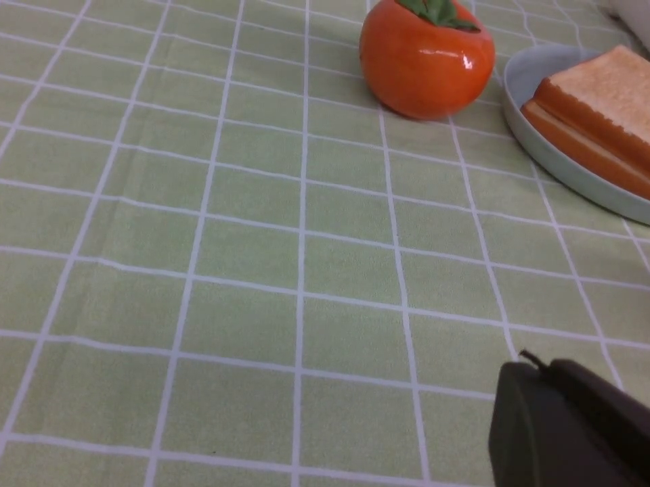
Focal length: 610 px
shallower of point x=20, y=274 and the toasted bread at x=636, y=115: point x=20, y=274
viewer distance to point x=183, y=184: 28 cm
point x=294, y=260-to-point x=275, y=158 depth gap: 5 cm
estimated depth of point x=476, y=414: 23 cm
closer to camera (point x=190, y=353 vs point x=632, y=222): point x=190, y=353
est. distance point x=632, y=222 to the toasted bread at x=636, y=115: 7 cm
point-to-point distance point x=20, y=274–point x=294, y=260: 11 cm
